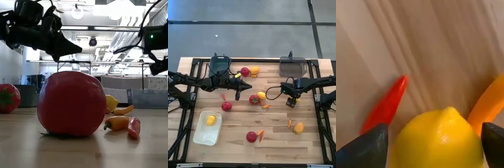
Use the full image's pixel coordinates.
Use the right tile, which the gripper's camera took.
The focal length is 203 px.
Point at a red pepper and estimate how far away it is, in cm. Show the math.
Pixel: (385, 105)
Endpoints: (378, 101), (395, 112)
Size in the image = sqrt((395 - 378)^2 + (112 - 101)^2) = 20 px
Physical size: about 1.2 cm
Distance = focal length * physical size / size in the image = 203 * 1.2 / 20 = 12.2 cm
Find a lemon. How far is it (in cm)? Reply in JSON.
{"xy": [436, 155], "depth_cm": 9.3}
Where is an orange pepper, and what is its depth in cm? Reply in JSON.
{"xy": [495, 99], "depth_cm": 12.0}
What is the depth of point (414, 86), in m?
0.123
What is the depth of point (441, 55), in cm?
11.9
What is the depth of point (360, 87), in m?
0.120
